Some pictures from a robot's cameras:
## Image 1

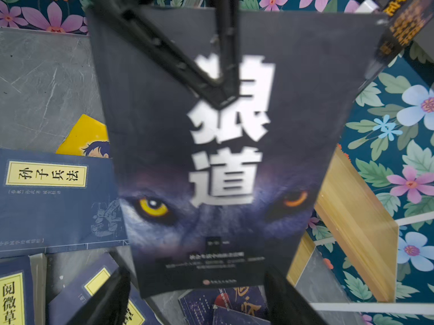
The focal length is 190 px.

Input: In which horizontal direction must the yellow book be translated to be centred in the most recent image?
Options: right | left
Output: right
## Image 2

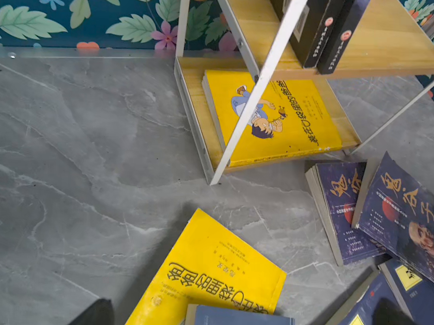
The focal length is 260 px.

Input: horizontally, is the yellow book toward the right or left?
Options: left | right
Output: right
